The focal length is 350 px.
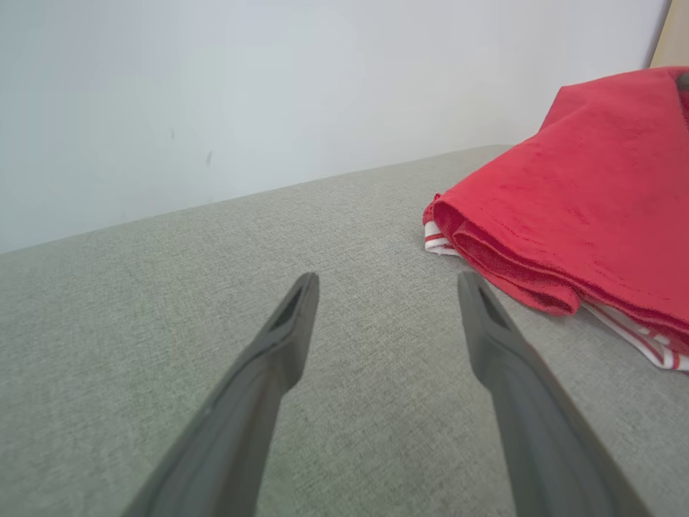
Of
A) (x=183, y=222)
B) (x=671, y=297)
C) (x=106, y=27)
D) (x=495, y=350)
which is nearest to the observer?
(x=495, y=350)

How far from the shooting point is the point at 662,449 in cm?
12.4

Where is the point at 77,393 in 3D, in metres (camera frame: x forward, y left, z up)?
(0.146, 0.108, -0.055)

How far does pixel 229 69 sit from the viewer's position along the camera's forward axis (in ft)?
1.471

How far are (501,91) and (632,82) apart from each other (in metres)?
0.529

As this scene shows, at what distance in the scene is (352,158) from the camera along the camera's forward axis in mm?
592

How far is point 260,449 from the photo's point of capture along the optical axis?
0.071 m

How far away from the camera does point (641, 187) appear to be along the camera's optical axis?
19.5cm

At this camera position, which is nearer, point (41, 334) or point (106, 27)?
point (41, 334)

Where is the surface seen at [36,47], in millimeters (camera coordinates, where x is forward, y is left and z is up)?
(355, 296, 203)

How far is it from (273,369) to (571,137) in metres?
0.245

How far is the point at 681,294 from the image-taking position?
0.536ft

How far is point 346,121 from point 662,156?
438mm

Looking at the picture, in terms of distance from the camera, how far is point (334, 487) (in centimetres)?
11.6

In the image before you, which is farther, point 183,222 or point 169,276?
point 183,222

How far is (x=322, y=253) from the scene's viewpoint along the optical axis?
235 millimetres

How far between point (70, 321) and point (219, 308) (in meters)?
0.071

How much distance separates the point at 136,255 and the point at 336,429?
17.9 cm

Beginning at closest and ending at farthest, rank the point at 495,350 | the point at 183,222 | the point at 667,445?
1. the point at 495,350
2. the point at 667,445
3. the point at 183,222

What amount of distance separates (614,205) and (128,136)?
1.587ft

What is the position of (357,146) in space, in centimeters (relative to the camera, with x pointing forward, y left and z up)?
(58.7, -2.2, 18.6)

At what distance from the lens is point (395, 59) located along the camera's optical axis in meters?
0.553
